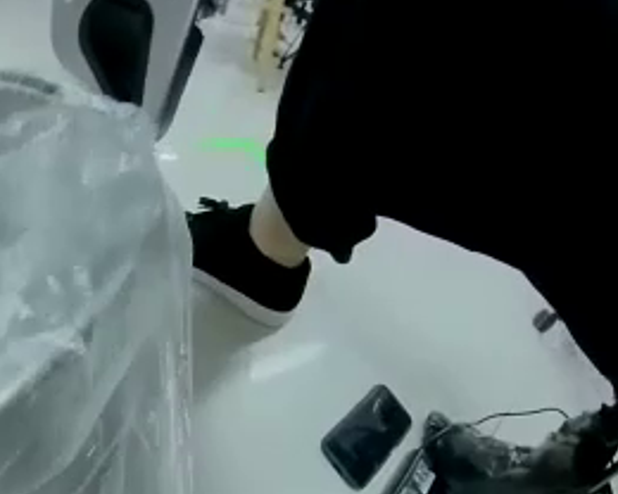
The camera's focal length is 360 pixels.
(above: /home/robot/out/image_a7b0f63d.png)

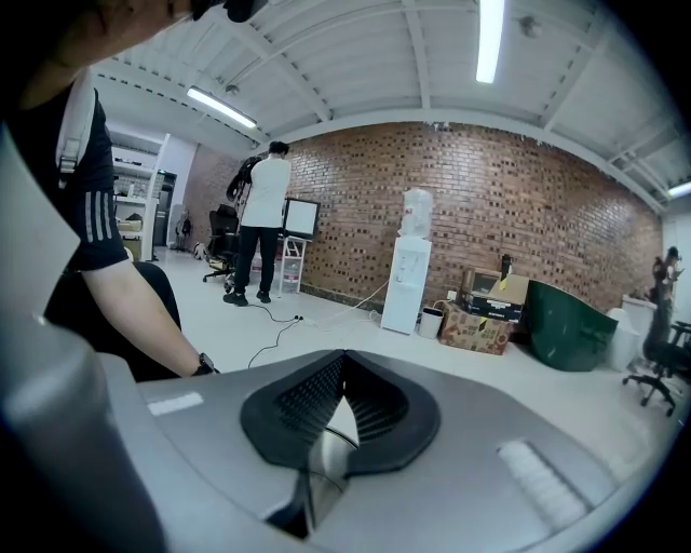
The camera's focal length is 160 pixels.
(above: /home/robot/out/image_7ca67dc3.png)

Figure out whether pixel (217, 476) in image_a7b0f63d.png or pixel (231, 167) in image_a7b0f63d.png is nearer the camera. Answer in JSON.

{"answer": "pixel (217, 476) in image_a7b0f63d.png"}

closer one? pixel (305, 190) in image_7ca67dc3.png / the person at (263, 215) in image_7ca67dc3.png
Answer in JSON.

{"answer": "person at (263, 215) in image_7ca67dc3.png"}

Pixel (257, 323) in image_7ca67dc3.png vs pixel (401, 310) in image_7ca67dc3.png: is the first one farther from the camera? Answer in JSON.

{"answer": false}

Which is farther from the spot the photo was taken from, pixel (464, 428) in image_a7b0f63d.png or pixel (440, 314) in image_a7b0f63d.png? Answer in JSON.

{"answer": "pixel (440, 314) in image_a7b0f63d.png"}

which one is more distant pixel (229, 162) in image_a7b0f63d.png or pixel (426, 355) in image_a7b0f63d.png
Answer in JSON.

{"answer": "pixel (229, 162) in image_a7b0f63d.png"}

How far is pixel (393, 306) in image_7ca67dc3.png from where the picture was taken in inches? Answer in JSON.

{"answer_in": 53.9}

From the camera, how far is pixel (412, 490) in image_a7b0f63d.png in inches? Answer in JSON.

{"answer_in": 16.5}

